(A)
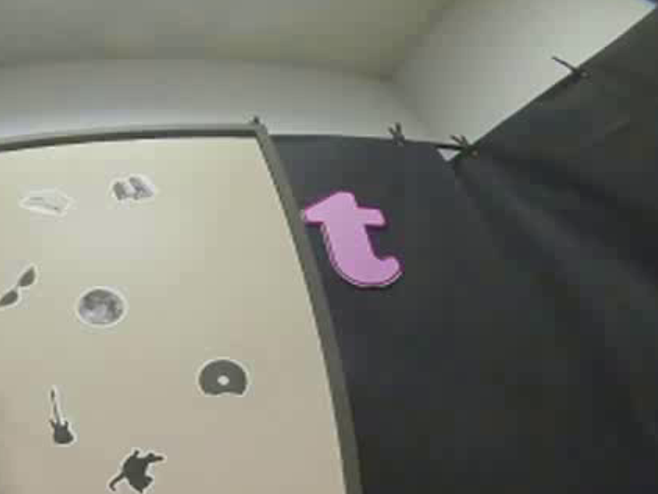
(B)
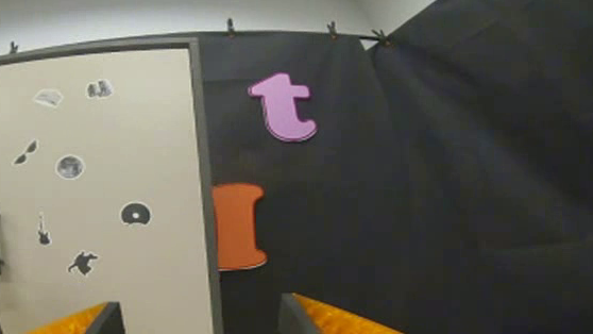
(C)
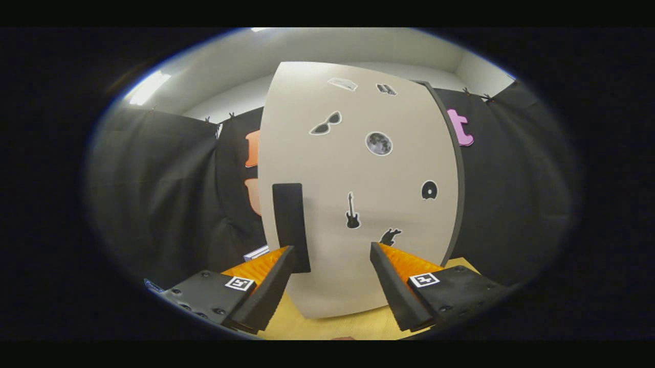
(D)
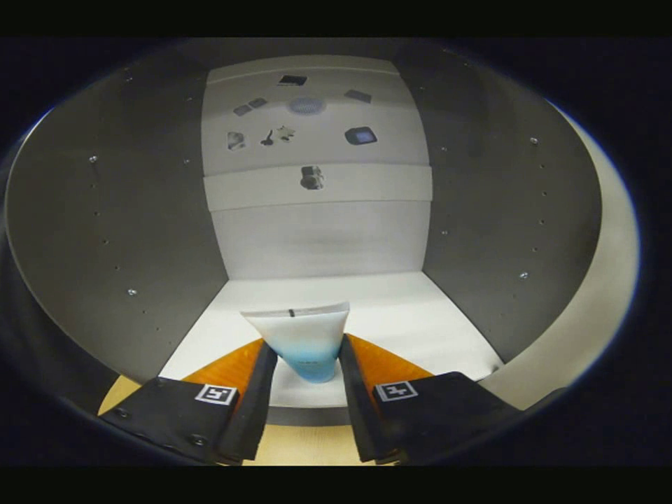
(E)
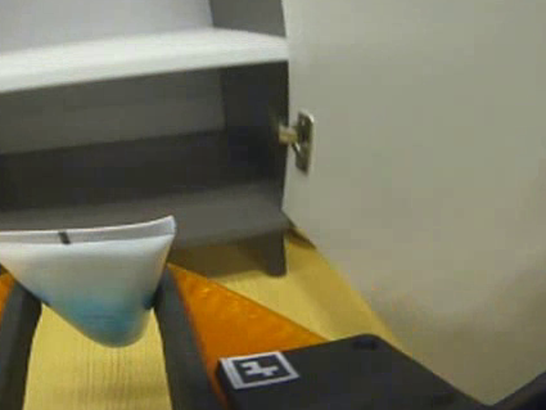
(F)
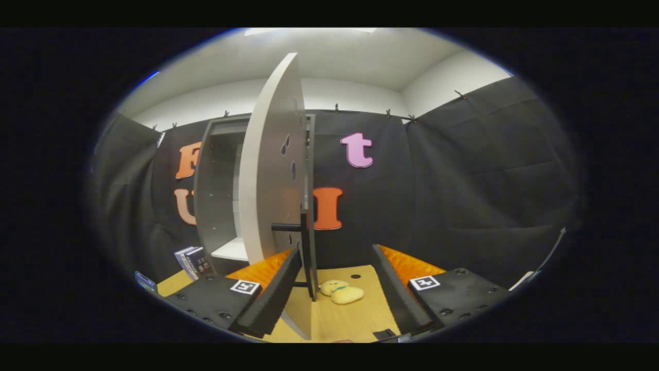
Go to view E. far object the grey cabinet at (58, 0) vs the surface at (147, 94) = the surface at (147, 94)
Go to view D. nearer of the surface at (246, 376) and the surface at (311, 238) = the surface at (246, 376)
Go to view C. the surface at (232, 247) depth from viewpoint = 1036 mm
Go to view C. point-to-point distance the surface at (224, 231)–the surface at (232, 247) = 148 mm
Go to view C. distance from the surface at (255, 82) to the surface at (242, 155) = 1737 mm
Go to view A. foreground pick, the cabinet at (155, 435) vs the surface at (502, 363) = the cabinet at (155, 435)
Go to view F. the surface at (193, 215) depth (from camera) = 870 mm
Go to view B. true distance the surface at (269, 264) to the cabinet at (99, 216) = 650 mm
